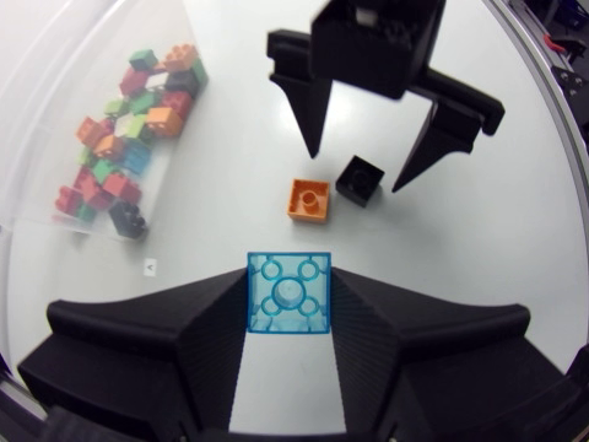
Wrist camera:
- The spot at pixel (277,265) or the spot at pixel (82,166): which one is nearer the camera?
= spot at pixel (277,265)
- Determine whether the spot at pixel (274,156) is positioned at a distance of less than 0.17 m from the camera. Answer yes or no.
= No.
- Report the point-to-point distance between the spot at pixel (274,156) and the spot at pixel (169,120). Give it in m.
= 0.122
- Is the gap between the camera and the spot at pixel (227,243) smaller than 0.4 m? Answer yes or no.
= Yes.
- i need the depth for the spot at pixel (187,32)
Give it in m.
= 0.234
